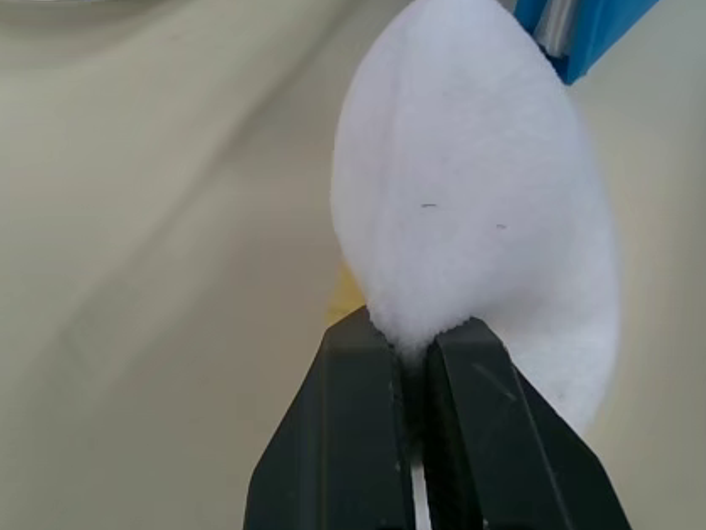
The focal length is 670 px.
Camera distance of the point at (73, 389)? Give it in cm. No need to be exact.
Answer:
13 cm.
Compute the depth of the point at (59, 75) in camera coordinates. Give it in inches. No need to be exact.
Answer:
7 in.
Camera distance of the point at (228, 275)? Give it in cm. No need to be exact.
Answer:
15 cm.
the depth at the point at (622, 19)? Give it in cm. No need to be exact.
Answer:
16 cm.
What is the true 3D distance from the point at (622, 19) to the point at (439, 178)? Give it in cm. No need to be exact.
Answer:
11 cm.
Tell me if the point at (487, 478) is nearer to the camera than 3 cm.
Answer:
No.
